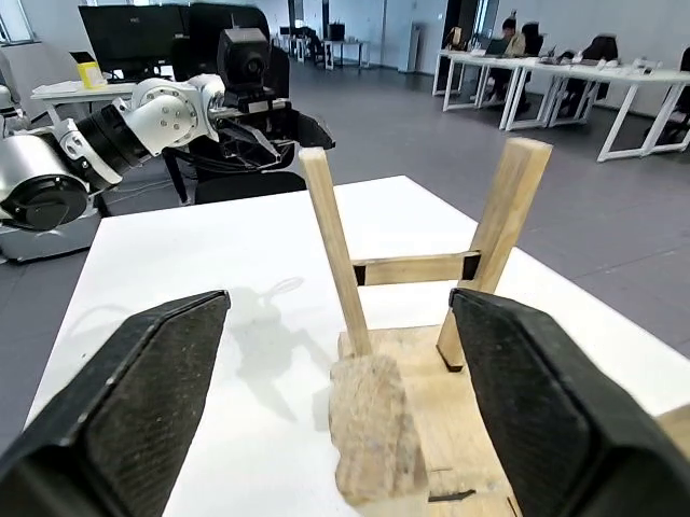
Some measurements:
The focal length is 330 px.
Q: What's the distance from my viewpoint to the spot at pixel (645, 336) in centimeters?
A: roughly 40.8 cm
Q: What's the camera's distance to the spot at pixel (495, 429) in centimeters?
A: roughly 7.6 cm
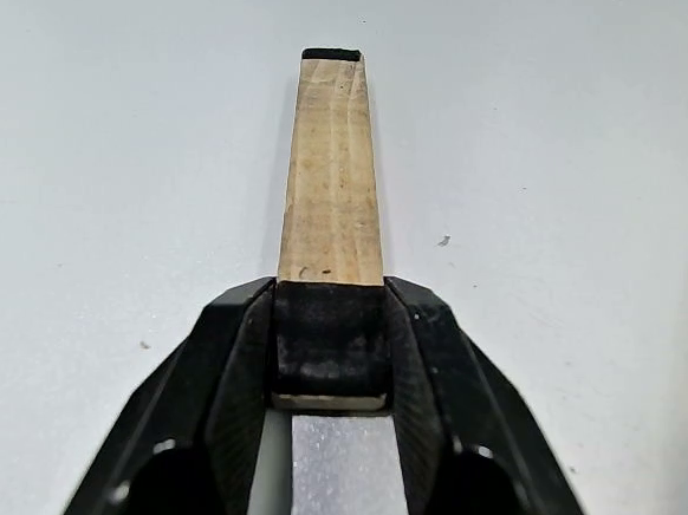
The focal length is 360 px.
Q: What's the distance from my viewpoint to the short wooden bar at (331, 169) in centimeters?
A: roughly 11.9 cm
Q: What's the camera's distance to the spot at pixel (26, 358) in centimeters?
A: roughly 9.3 cm
